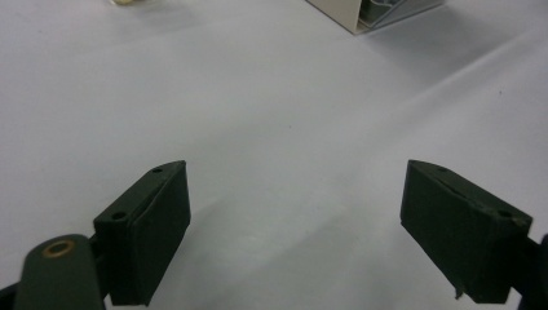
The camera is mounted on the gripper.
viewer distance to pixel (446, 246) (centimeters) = 8
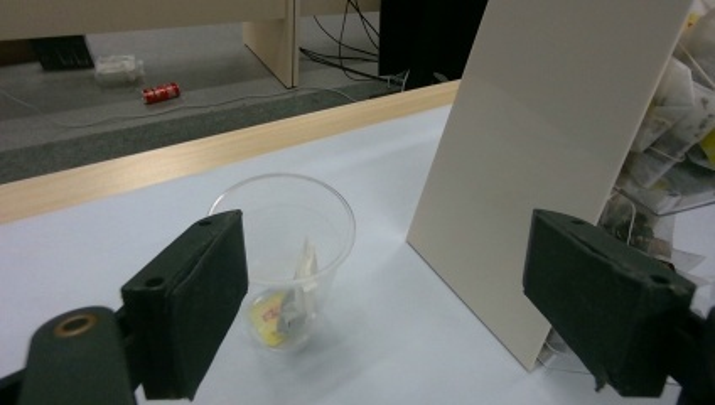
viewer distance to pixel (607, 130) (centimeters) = 15
